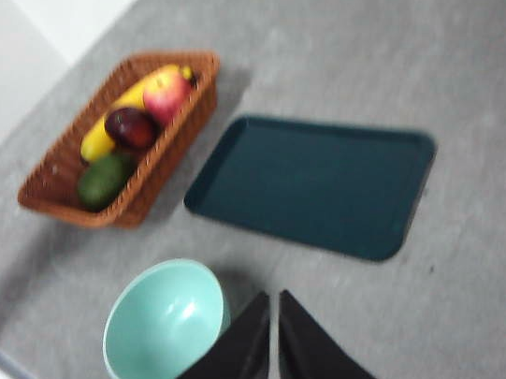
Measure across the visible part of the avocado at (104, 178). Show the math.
True span ~ 7.2 cm
Opposite edges: (82, 203), (122, 159)
Span in the image = sqrt((122 - 82)**2 + (203 - 159)**2) = 59 px
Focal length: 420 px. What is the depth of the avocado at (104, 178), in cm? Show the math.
Depth = focal length * true span / span in the image = 420 * 7.2 / 59 = 51.3 cm
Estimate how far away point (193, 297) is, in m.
0.423
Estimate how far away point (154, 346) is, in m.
0.410
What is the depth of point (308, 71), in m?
0.587
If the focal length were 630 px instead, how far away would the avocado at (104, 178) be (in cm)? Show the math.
Depth = focal length * true span / span in the image = 630 * 7.2 / 59 = 76.9 cm
